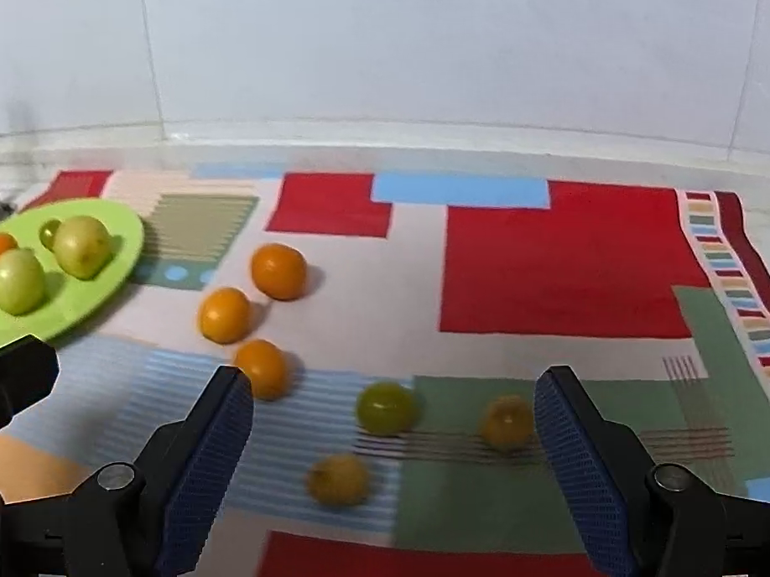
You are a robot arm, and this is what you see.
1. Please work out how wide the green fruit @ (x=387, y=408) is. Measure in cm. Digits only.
3.1
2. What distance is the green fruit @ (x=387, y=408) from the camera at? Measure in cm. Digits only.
24.4
